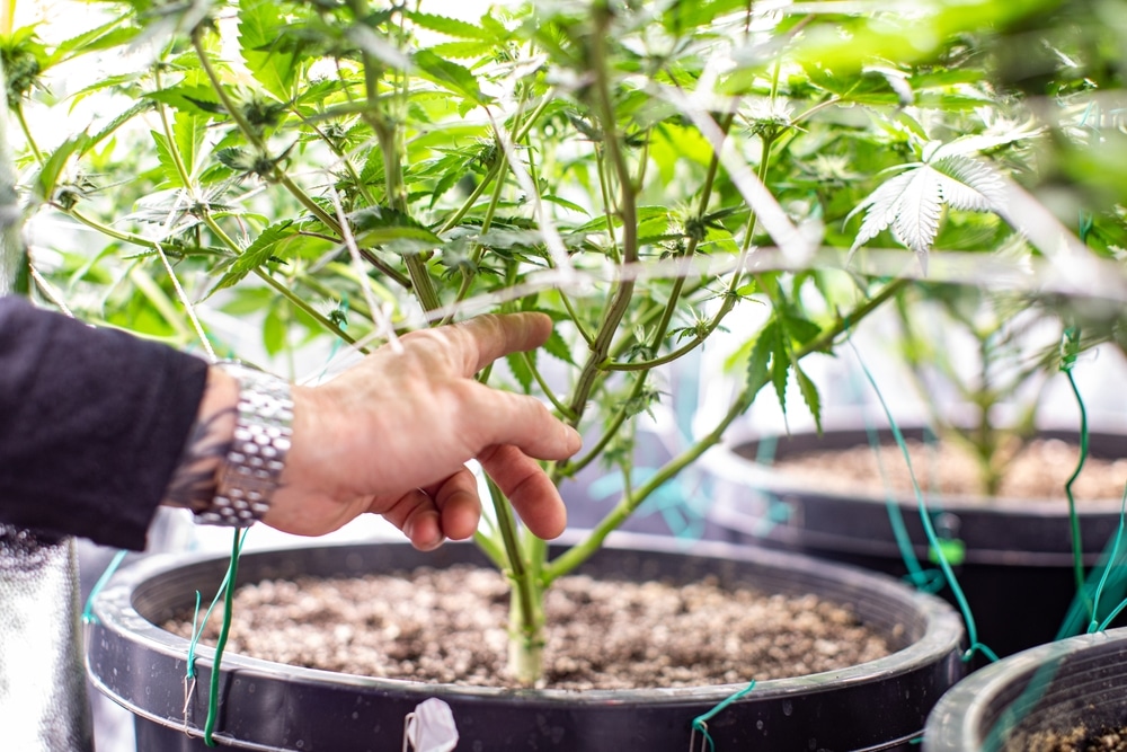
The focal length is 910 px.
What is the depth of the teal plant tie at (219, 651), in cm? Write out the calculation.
Edges: (237, 528), (204, 743)
Physical size ≈ 11.7 cm
Apparent size = √((237 - 204)² + (743 - 528)²) = 218 px
Depth = focal length · physical size / apparent size = 910 · 11.7 / 218 = 48.8 cm
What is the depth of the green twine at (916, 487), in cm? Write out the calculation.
Edges: (849, 338), (988, 659)
Physical size ≈ 23.3 cm
Apparent size = √((988 - 849)² + (659 - 338)²) = 350 px
Depth = focal length · physical size / apparent size = 910 · 23.3 / 350 = 60.6 cm
